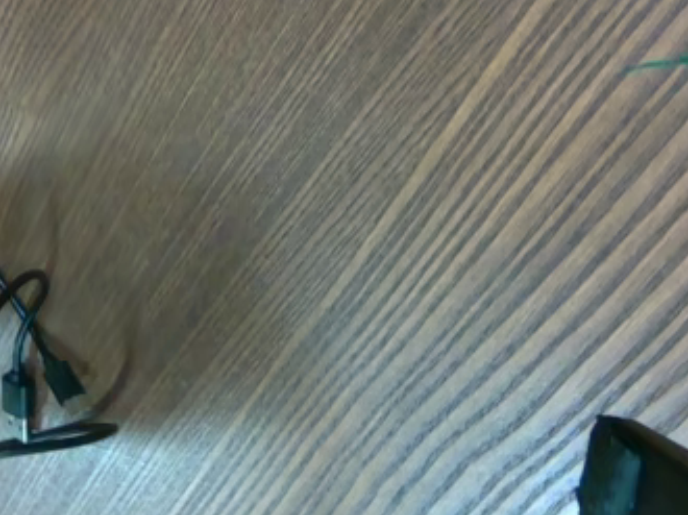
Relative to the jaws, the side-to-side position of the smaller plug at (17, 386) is 10.7 cm left.
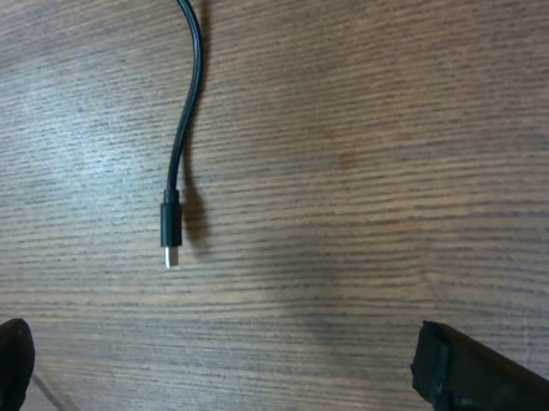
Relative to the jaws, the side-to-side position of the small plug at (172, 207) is 2.1 cm left.
